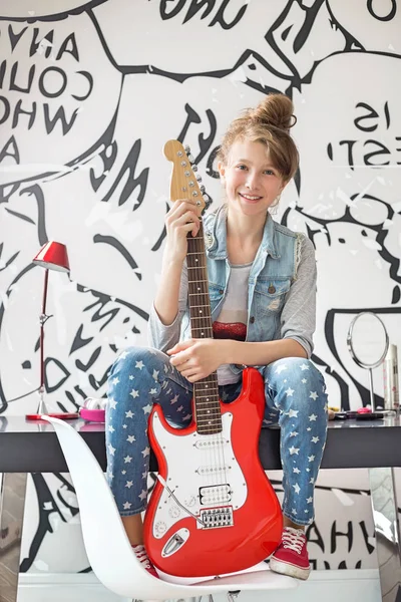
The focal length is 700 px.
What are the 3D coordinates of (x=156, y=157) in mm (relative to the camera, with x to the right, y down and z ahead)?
(-142, -470, 2273)

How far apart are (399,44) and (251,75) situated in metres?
0.50

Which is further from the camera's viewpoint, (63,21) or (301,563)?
(63,21)

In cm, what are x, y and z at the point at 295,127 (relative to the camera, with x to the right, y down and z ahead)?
(31, -56, 227)

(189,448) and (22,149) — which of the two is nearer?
(189,448)

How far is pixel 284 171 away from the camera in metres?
1.61

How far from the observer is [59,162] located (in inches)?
89.4

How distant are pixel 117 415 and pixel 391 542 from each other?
106cm

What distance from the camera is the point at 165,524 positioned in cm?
128

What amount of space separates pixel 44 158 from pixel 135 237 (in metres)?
0.40

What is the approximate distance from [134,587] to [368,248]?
4.58ft

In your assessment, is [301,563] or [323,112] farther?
[323,112]

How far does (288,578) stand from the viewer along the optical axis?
124 centimetres

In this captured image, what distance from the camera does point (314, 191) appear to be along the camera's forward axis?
2248mm

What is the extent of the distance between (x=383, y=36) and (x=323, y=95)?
0.29 metres

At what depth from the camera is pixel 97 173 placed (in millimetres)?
2268

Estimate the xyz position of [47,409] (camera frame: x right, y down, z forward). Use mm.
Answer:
(-473, 337, 2156)

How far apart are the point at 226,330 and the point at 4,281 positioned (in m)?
0.96

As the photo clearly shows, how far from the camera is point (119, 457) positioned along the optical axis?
1.29 meters

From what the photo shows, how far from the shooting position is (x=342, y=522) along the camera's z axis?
212 cm

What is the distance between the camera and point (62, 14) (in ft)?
7.61
